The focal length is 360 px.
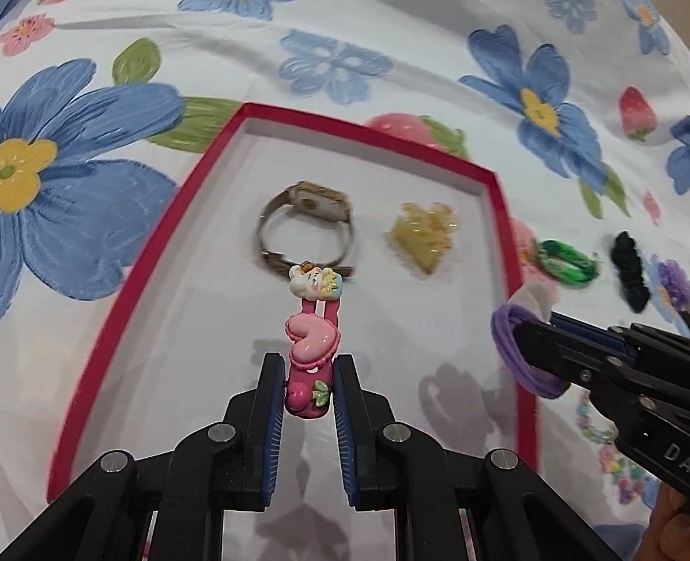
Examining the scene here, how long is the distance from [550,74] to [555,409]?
0.488 metres

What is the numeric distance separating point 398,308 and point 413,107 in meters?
0.217

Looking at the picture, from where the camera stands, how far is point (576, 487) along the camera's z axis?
0.164 meters

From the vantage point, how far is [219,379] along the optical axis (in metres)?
0.155

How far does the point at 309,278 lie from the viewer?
0.138 metres

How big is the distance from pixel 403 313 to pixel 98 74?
1.054 feet

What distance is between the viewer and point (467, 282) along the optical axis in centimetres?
23.0

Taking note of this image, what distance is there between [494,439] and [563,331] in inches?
3.17

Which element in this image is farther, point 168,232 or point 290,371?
point 168,232

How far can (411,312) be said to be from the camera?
0.675 ft

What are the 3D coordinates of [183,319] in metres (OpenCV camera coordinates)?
(-0.080, 0.020, 0.165)

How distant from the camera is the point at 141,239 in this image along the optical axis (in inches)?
6.88

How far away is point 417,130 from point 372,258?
15.4cm

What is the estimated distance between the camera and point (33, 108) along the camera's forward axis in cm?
18.4

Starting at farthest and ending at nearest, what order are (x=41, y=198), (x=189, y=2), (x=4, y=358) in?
(x=189, y=2), (x=41, y=198), (x=4, y=358)

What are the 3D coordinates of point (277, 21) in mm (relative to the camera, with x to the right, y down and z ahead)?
(-64, -277, 302)

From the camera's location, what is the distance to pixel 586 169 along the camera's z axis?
391 millimetres

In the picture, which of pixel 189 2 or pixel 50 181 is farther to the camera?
pixel 189 2

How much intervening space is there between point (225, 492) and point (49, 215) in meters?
0.199

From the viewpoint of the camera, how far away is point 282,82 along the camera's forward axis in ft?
0.941

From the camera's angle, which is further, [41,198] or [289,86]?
[289,86]

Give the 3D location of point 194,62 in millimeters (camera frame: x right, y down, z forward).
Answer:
(-133, -202, 262)

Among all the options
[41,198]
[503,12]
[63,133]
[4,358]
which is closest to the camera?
[4,358]
